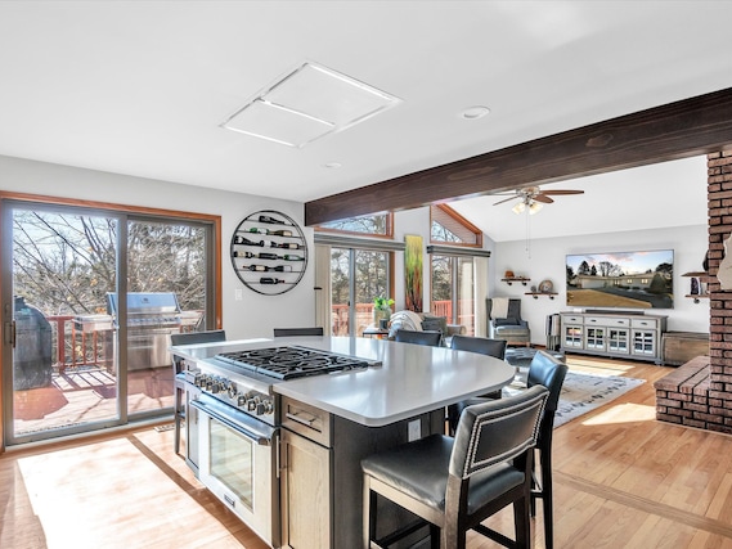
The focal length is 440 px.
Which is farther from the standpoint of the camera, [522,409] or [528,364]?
[528,364]

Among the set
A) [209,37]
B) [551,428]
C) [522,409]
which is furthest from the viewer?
[551,428]

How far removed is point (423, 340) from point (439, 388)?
1.64 m

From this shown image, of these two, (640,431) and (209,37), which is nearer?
(209,37)

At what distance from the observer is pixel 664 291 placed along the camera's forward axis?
24.2 ft

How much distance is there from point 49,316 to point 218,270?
4.83 feet

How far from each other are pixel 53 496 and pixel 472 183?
3.56 meters

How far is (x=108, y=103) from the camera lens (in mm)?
2373

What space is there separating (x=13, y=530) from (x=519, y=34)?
3489mm

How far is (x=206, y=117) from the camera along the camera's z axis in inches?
102

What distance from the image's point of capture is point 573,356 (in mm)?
7907

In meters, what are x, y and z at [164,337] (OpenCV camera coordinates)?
(-2.00, 0.62, 4.27)

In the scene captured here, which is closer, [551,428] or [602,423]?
[551,428]

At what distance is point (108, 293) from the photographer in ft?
12.9

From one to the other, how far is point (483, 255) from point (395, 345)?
658cm

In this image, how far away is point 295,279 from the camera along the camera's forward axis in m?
5.07

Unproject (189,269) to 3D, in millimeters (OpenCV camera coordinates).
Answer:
(-1796, -53, 4399)

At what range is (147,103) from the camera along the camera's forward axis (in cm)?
237

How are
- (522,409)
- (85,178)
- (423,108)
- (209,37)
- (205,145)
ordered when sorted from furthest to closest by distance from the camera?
(85,178)
(205,145)
(423,108)
(209,37)
(522,409)

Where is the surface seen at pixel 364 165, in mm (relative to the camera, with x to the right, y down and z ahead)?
(-12, -901, 3590)

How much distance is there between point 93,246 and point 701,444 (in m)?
5.41

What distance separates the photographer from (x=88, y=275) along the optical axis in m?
3.82

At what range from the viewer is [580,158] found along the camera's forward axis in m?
2.78
